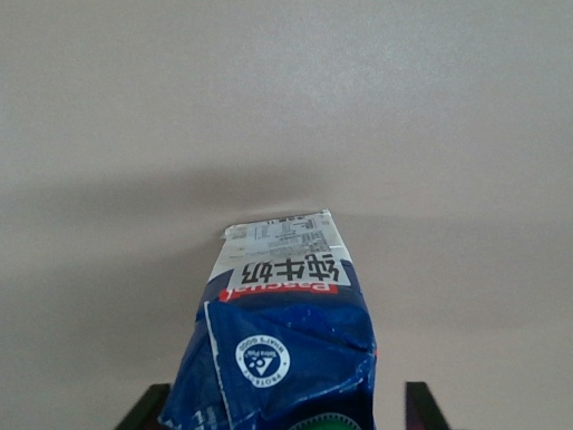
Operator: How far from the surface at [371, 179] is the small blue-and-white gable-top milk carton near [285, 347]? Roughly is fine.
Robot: 19 cm
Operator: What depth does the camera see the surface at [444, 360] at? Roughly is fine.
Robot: I'd say 34 cm.
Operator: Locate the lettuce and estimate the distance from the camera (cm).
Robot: I don't see any lettuce in this image.
